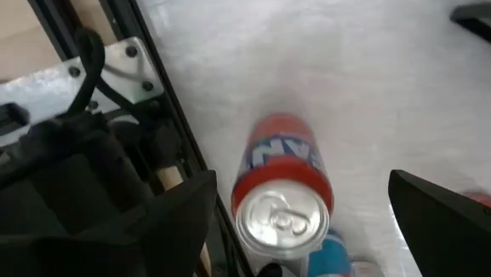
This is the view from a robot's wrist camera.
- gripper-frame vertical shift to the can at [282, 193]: Down 0.028 metres.
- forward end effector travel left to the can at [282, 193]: 0.035 metres.
